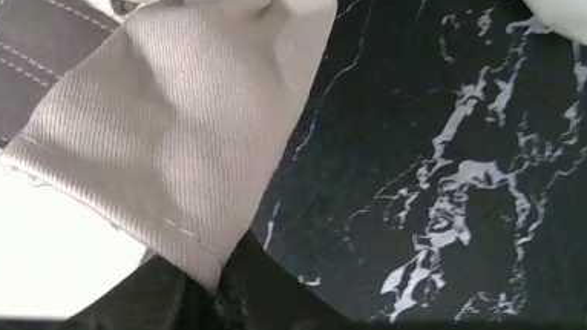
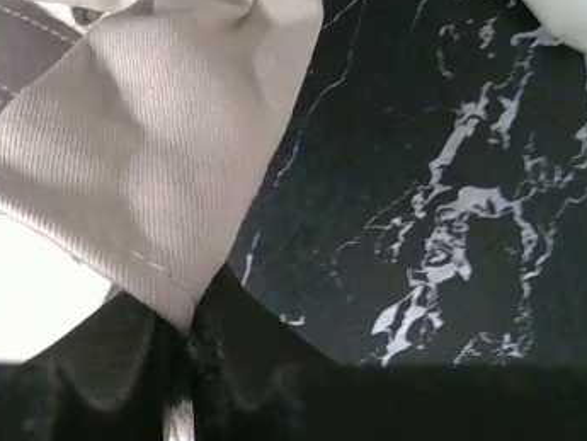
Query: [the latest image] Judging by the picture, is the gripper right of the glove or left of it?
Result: Right
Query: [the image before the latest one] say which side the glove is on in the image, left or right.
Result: Left
